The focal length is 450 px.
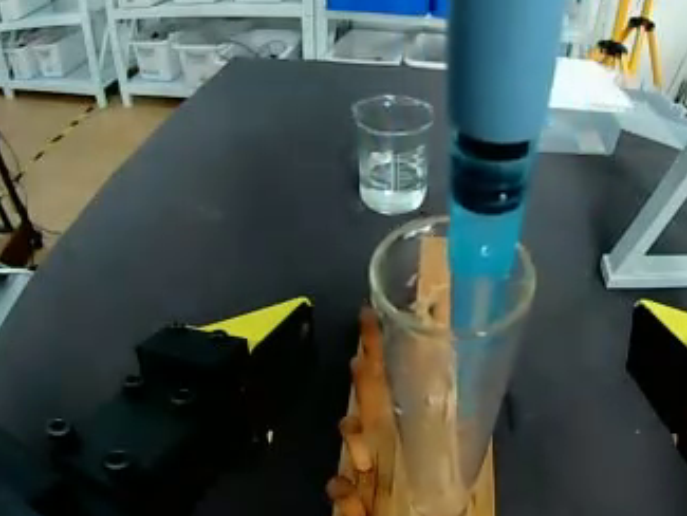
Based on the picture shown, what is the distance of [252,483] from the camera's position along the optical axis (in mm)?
228

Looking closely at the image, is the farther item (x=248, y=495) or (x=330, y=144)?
(x=330, y=144)

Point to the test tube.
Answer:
(436, 398)

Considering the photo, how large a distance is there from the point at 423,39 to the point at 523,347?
6.324 ft

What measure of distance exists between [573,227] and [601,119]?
140 mm

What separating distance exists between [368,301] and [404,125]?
14.8 centimetres

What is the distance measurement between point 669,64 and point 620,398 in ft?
8.10

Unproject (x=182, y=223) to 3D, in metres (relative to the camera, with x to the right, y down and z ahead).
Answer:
(-0.145, -0.023, 0.382)

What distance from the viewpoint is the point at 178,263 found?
1.144 ft

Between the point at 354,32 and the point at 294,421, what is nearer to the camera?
the point at 294,421

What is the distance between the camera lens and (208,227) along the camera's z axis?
0.38 meters

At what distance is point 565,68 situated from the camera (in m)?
0.43

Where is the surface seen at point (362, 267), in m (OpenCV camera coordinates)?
(0.014, 0.007, 0.338)

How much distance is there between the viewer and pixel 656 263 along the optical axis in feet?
0.94

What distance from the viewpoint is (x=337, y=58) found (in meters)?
1.83

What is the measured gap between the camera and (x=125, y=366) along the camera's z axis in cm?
28.2

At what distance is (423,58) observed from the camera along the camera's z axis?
1.88 metres
